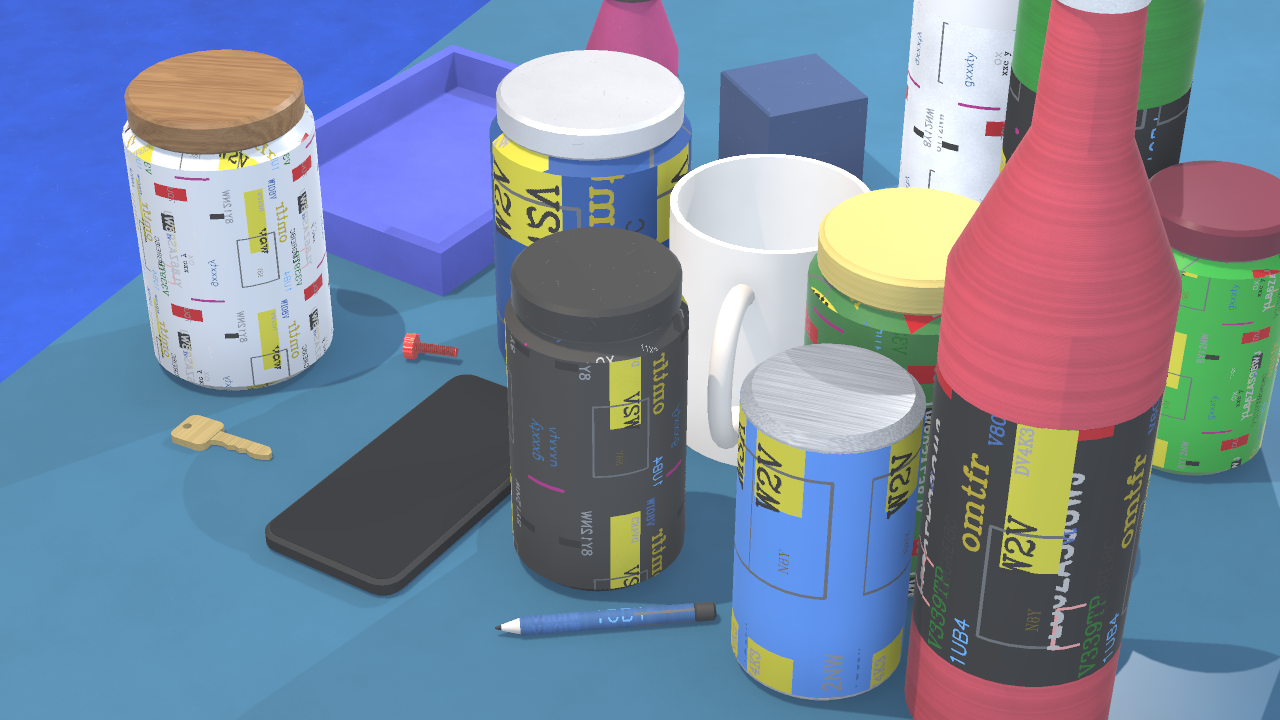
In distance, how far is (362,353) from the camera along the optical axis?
0.976 m

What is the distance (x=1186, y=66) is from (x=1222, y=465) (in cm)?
17.1

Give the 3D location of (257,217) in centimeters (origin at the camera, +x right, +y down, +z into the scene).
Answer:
(-16.5, -6.2, 89.9)

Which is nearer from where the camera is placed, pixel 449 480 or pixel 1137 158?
pixel 1137 158

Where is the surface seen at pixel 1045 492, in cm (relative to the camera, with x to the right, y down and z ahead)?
(13.3, 4.3, 68.1)

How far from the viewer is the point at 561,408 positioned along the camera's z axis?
2.554 feet

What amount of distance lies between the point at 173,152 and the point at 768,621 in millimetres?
330

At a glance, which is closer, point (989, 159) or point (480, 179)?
point (989, 159)

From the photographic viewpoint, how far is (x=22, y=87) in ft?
8.797

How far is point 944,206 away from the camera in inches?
31.20

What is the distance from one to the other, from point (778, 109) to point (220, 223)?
0.310 metres

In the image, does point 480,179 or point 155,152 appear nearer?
point 155,152

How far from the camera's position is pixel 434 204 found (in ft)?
3.575

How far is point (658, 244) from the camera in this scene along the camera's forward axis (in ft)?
2.615

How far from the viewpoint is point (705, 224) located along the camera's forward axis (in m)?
0.918

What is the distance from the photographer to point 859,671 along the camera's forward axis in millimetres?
769

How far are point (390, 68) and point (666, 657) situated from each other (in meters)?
2.025
